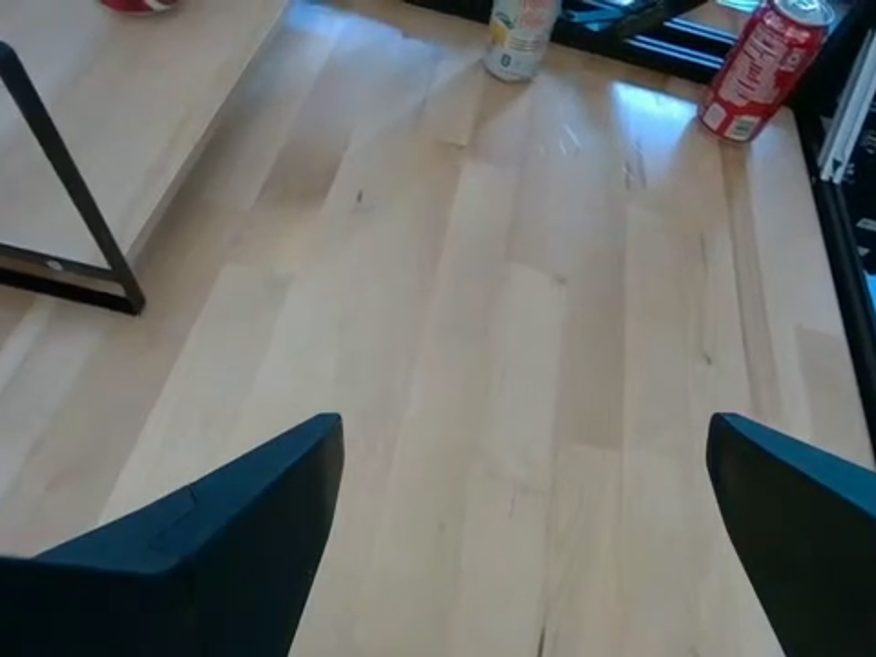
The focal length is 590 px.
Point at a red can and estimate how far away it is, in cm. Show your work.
Pixel: (765, 64)
Edges: (735, 45), (796, 85)
Size in the image = sqrt((796 - 735)**2 + (85 - 45)**2) = 73 px
Actual size ~ 6.3 cm
Depth = focal length * actual size / size in the image = 590 * 6.3 / 73 = 50.9 cm
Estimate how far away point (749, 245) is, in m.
0.497
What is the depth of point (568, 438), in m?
0.373
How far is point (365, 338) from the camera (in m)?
0.384
